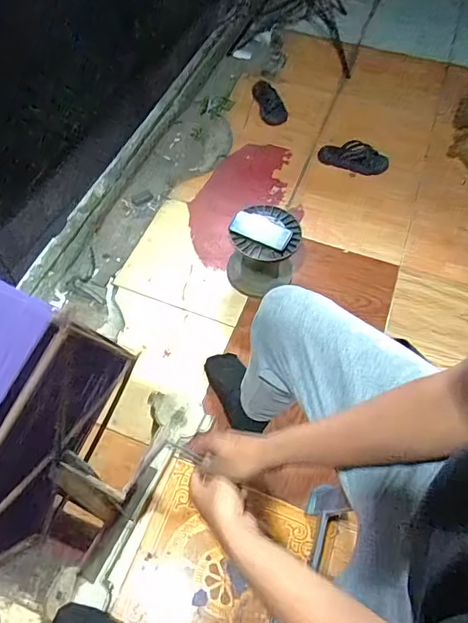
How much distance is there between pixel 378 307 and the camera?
135.2 centimetres

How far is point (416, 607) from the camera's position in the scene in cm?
40.3

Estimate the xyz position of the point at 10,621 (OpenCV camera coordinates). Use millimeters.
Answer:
(-459, 636, 921)

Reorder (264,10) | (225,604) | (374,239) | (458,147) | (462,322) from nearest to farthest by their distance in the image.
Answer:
1. (225,604)
2. (462,322)
3. (374,239)
4. (458,147)
5. (264,10)

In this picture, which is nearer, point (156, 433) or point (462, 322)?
point (156, 433)

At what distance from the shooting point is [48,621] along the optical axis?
35.77 inches

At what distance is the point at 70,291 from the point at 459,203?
1.259 metres

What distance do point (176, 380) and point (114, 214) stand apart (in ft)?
2.119

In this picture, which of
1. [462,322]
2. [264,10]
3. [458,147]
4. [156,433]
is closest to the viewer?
[156,433]

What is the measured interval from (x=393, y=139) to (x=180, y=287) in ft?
3.046

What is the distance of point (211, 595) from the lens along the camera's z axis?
0.972 m

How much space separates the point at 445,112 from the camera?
1.676m

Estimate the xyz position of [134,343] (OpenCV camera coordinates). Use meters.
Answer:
(-0.282, 0.091, 1.285)

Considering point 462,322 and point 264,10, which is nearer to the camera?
point 462,322

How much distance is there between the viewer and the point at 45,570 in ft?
3.259

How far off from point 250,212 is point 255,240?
77 millimetres

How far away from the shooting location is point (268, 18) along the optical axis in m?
1.989

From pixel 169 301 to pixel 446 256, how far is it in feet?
2.776

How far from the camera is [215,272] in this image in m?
1.408

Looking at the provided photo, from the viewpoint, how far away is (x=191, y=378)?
4.040ft

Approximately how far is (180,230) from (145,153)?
35.1cm

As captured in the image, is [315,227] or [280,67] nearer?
[315,227]

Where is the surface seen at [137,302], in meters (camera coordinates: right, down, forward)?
(-0.287, -0.026, 1.347)
